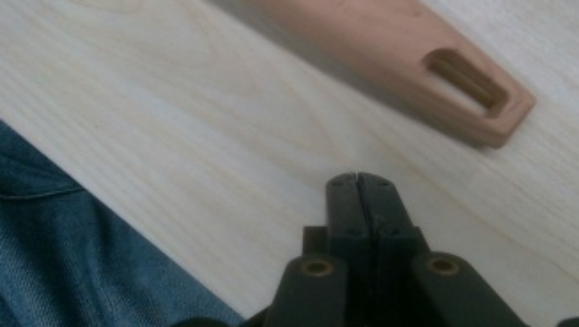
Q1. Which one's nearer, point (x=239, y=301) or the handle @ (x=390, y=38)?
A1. handle @ (x=390, y=38)

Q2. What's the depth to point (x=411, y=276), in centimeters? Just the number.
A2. 6.7

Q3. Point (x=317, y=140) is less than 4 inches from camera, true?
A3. nope

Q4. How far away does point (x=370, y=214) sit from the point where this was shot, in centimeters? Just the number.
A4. 7.9

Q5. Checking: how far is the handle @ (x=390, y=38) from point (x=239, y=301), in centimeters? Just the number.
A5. 9.8

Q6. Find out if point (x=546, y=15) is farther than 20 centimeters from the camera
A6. nope

